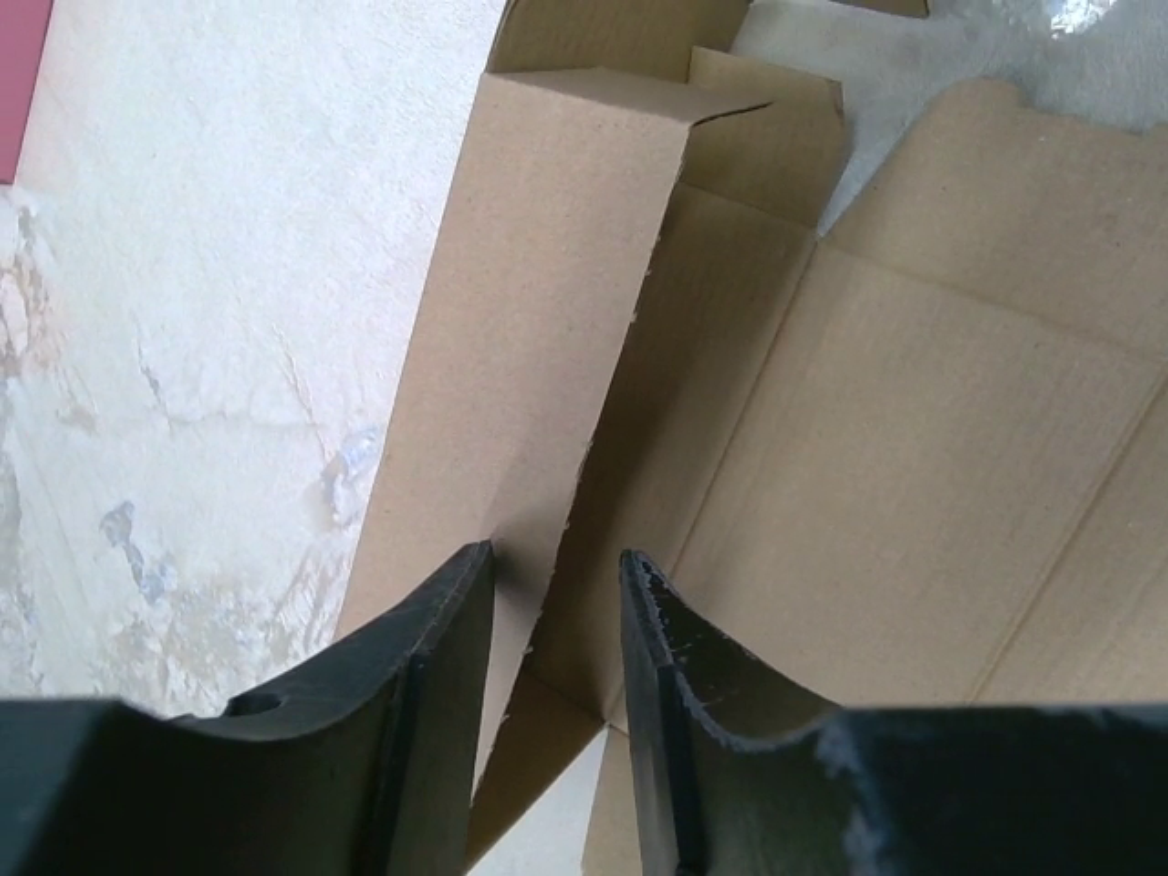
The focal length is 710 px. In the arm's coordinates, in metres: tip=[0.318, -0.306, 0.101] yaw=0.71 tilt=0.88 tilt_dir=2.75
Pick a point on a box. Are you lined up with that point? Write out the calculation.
Box: pixel (882, 437)
Spot straight below the gripper: (556, 561)
Offset right in the picture ≈ 0.054 m
Offset up in the picture ≈ 0.022 m
Picture right, in the arm's axes = (cos(yaw), sin(yaw)) = (cos(0.71), sin(0.71)) = (0.758, 0.652)
Picture up, in the arm's axes = (-sin(yaw), cos(yaw)) = (-0.652, 0.758)
Move = offset right * picture right + offset up * picture up = 0.054 * (0.758, 0.652) + 0.022 * (-0.652, 0.758) = (0.027, 0.052) m
New position = tip + move = (0.318, -0.306) + (0.027, 0.052) = (0.345, -0.254) m
Distance to move = sqrt(0.027^2 + 0.052^2) = 0.059 m
Lined up (within 0.02 m)? 0.059 >= 0.02, so no
